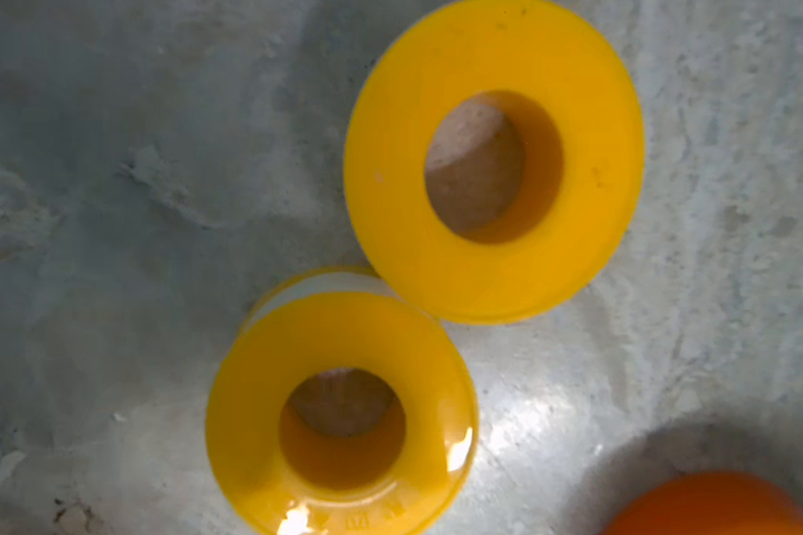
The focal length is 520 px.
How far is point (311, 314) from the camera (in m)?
0.109
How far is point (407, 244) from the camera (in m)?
0.108
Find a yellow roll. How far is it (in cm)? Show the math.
Location: (342, 498)
Edge pixels: (259, 530), (421, 312)
Size in pixels = √((421 - 259)² + (530 - 312)²) = 272 px
Real size ≈ 6.0 cm
Distance from the camera = focal length · real size / size in pixels = 520 · 6.0 / 272 = 11.5 cm
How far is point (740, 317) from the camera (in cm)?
13.3
